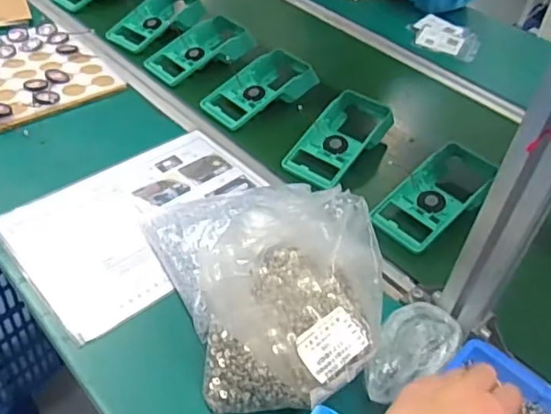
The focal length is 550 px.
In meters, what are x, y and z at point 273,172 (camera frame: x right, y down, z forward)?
(-0.003, -0.045, 0.738)

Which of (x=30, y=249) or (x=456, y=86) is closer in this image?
(x=30, y=249)

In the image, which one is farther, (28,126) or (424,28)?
(424,28)

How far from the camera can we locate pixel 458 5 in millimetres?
1132

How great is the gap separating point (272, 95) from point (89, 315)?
0.44 m

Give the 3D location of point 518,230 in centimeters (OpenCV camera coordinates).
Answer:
(19.4, 1.9, 44.8)

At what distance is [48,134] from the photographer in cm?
75.7

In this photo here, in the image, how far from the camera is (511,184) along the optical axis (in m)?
0.44

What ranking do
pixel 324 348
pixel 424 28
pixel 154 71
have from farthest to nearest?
1. pixel 424 28
2. pixel 154 71
3. pixel 324 348

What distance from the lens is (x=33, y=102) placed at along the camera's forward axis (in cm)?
78.2

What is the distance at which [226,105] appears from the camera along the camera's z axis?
825 mm

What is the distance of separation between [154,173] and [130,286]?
0.18 metres

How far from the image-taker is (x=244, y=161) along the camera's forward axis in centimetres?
74.6

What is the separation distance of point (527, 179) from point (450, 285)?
14.7 centimetres

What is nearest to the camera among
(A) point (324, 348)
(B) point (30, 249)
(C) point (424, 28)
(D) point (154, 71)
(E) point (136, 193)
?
(A) point (324, 348)

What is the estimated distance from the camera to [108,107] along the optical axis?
0.81 meters

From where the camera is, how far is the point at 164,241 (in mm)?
602

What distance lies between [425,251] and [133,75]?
523 mm

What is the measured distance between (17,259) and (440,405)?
448mm

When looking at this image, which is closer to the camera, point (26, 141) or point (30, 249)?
point (30, 249)

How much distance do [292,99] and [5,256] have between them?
46.5 cm

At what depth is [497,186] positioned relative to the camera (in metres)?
0.45

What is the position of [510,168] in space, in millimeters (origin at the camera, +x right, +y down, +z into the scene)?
(181, -30, 431)
